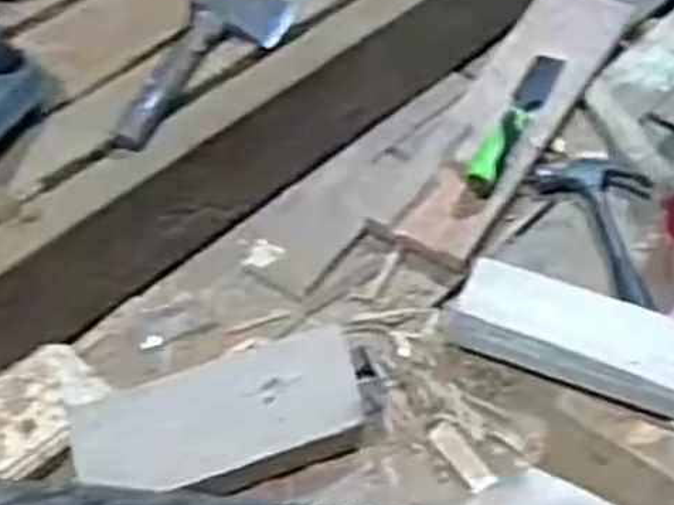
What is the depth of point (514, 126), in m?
1.081
